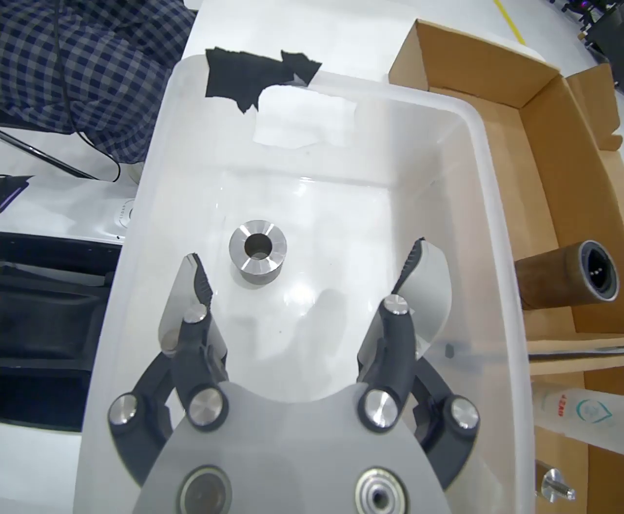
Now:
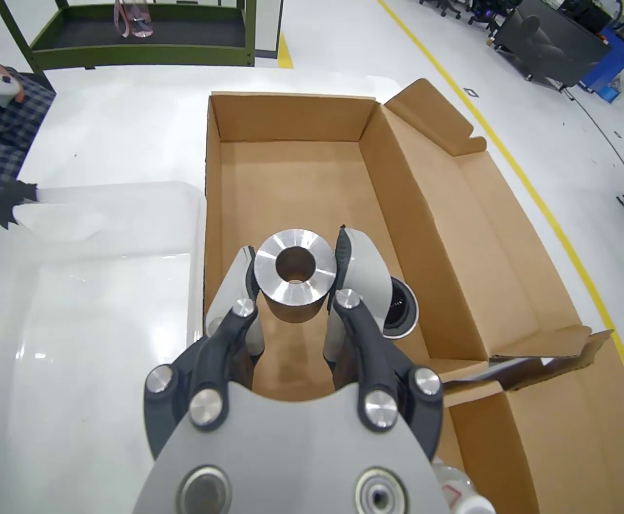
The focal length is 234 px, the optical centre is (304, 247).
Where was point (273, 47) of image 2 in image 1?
out of view
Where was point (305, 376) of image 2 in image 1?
hidden
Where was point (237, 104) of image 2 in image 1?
[434, 39]
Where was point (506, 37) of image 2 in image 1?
[599, 34]
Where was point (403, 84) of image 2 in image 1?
hidden
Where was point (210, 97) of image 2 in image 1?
[416, 24]
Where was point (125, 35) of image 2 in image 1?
out of view
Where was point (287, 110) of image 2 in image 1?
[477, 58]
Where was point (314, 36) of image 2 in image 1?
out of view
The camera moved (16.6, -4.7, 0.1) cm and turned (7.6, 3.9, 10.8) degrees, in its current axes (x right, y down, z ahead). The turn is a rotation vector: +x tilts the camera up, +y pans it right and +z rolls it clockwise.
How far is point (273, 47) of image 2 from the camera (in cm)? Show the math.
Same point in image 1: out of view, so can't triangulate
Estimated depth ≈ 149.2 cm
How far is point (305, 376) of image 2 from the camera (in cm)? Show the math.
Same point in image 1: hidden, so can't triangulate
Estimated depth ≈ 21.2 cm
